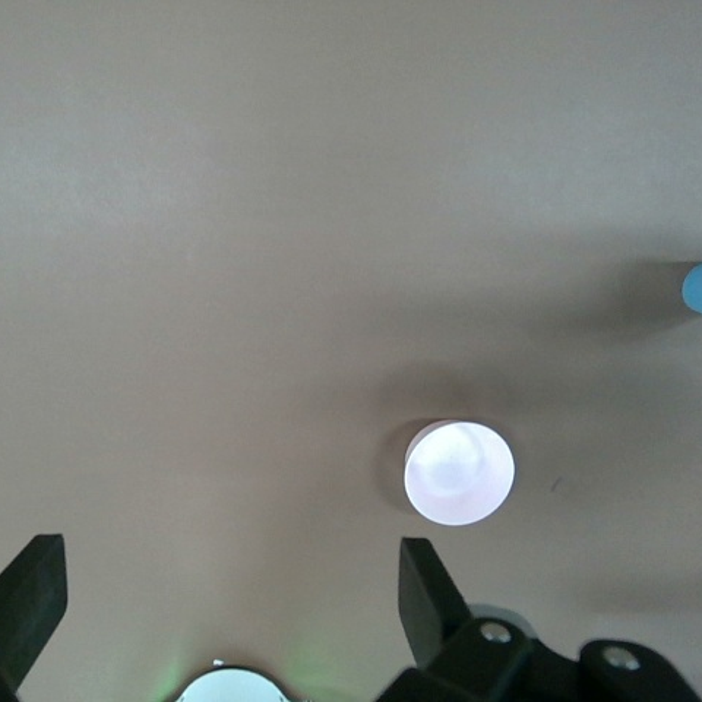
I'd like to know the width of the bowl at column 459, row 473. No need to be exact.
around 121mm
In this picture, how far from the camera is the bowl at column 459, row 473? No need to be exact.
around 648mm
